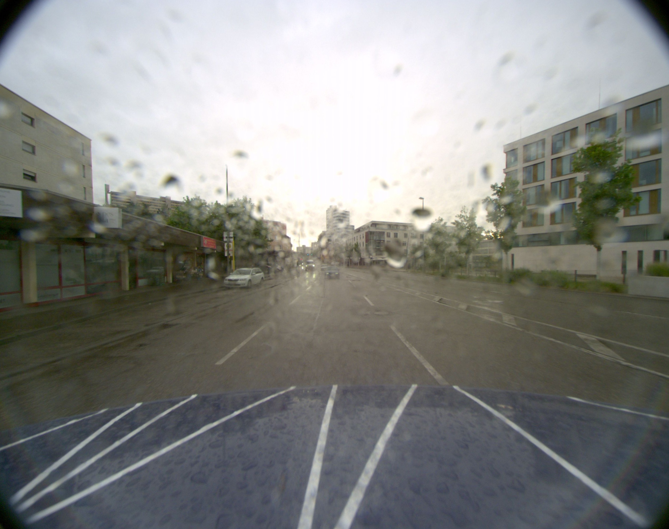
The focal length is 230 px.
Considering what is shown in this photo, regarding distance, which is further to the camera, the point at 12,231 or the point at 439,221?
the point at 439,221

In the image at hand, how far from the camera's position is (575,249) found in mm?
31298

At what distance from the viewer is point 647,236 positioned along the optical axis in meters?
26.9

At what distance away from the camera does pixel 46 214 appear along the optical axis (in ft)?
24.7

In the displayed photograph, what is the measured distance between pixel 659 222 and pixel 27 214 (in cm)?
4856

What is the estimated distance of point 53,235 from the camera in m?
8.93

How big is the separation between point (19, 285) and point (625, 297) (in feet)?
76.8

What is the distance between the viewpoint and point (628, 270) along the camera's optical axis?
1092 inches

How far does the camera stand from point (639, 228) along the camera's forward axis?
2727 cm

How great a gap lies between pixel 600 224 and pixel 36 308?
24195mm

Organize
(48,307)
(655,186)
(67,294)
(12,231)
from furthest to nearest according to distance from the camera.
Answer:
(655,186) → (67,294) → (48,307) → (12,231)

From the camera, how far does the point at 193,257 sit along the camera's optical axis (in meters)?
23.5

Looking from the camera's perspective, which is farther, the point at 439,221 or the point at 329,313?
the point at 439,221

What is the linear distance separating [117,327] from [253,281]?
424 inches

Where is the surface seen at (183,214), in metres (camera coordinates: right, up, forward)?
(-19.00, 6.51, 29.33)

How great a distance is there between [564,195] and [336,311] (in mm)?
41039

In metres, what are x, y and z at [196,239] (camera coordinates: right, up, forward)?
(-11.38, 2.28, 19.15)

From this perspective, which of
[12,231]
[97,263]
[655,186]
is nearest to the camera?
[12,231]

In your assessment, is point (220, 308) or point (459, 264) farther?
point (459, 264)

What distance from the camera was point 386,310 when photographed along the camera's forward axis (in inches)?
330

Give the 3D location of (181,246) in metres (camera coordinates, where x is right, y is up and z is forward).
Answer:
(-11.67, 1.56, 17.79)

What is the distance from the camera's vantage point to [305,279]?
87.7ft

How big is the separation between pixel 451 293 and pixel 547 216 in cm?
3322
